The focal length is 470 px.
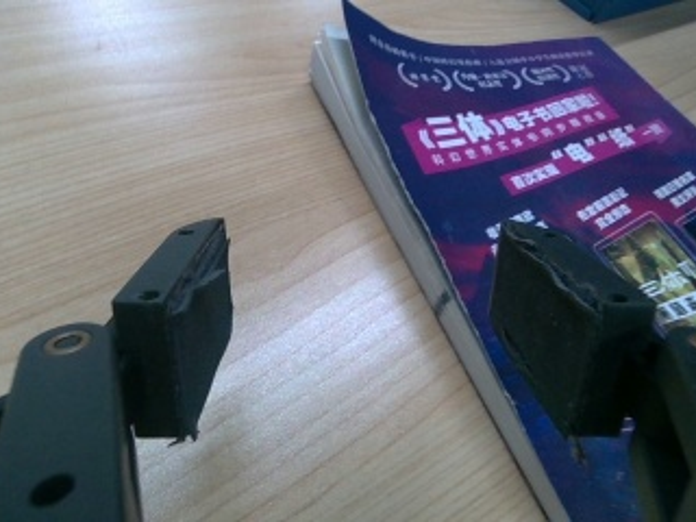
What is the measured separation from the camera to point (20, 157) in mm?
166

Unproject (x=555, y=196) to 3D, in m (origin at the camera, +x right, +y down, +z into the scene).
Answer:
(0.084, -0.026, 0.193)

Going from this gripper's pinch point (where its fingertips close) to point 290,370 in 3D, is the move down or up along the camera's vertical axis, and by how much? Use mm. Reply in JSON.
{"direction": "down", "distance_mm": 38}

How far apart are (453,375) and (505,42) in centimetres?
21.1

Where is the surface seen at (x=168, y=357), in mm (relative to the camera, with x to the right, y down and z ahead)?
(-28, 15, 73)

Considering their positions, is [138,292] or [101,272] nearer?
[138,292]

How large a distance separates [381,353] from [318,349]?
2.0cm

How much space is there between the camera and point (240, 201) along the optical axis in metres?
0.17

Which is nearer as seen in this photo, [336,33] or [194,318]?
[194,318]

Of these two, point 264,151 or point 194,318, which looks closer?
point 194,318

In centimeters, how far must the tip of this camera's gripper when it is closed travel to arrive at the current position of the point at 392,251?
6.9

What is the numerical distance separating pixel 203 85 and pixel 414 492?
0.18 meters

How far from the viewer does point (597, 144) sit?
21.9 cm

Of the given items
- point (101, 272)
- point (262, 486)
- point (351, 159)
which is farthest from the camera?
point (351, 159)

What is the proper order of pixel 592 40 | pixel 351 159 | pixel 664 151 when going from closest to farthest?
pixel 351 159 < pixel 664 151 < pixel 592 40

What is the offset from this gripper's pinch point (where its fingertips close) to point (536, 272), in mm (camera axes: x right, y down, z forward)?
(34, 7, -18)

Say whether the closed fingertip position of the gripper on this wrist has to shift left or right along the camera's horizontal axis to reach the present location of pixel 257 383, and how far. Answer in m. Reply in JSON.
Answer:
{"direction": "left", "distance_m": 0.028}

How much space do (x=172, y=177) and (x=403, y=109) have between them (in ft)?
0.31

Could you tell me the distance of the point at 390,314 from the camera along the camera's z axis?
160 millimetres

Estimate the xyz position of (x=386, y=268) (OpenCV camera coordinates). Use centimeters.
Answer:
(1.3, 0.3, 17.0)

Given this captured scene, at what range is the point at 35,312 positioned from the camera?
137 mm

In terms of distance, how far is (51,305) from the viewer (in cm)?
13.9

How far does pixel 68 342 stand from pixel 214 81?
0.17 metres

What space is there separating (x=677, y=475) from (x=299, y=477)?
9.0 cm

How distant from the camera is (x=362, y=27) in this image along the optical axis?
19.6cm

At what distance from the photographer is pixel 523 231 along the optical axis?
100 millimetres

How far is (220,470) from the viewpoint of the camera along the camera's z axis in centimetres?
12.4
